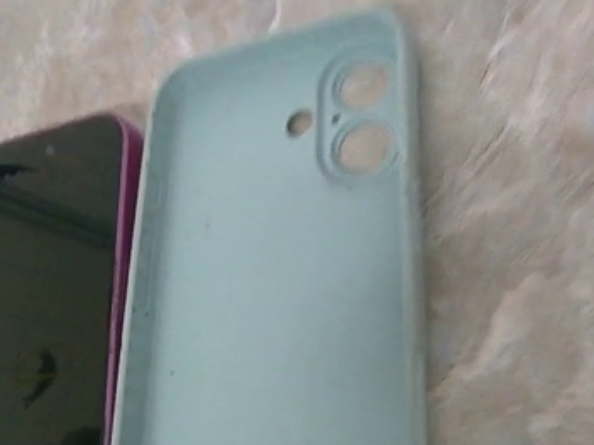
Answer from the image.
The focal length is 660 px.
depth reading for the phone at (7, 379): 7.0 inches.
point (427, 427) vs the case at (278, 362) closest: Point (427, 427).
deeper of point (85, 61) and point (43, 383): Point (85, 61).
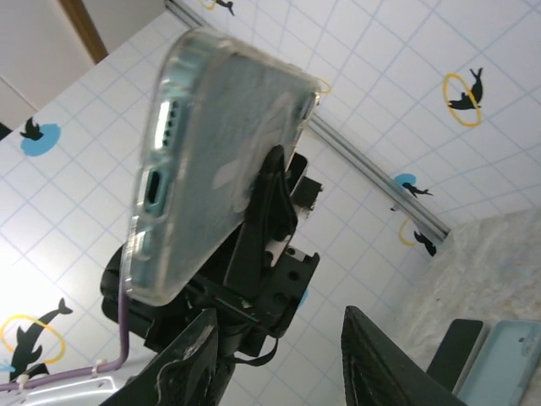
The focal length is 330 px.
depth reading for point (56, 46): 76.2 inches.
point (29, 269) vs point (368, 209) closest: Point (29, 269).
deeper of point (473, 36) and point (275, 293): Point (473, 36).
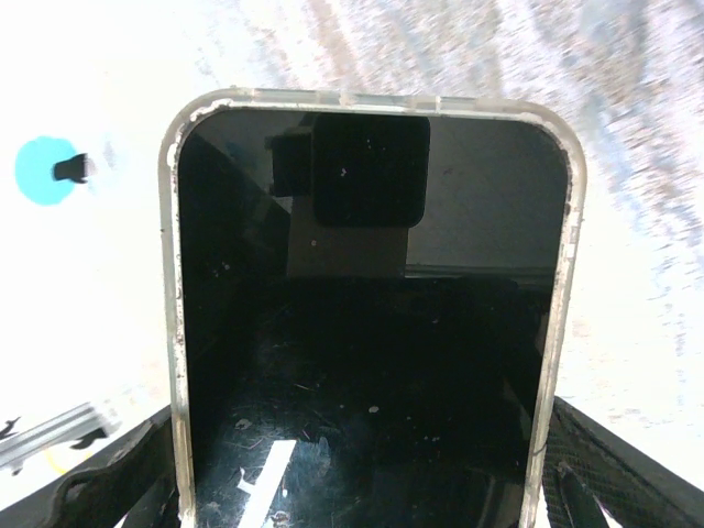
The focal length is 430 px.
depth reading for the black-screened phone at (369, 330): 3.2 inches.
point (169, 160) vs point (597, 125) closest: Point (169, 160).
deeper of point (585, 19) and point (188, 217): Point (585, 19).
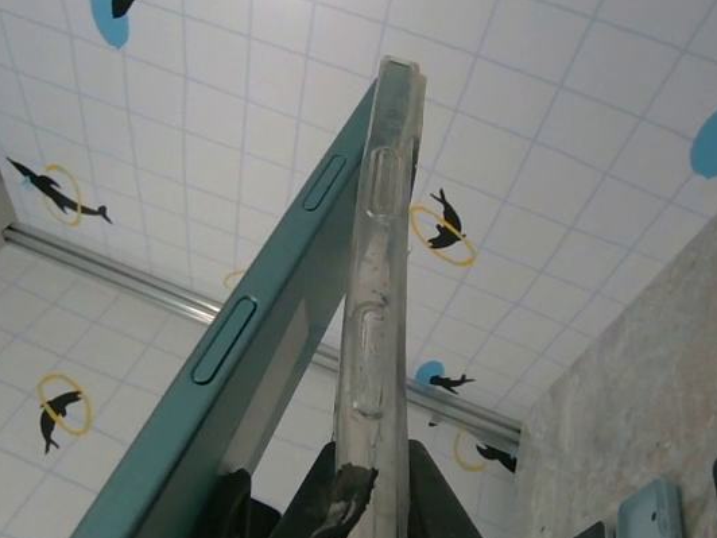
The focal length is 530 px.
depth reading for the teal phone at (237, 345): 4.0 inches.
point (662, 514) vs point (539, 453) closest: Point (662, 514).
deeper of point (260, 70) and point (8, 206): Point (8, 206).
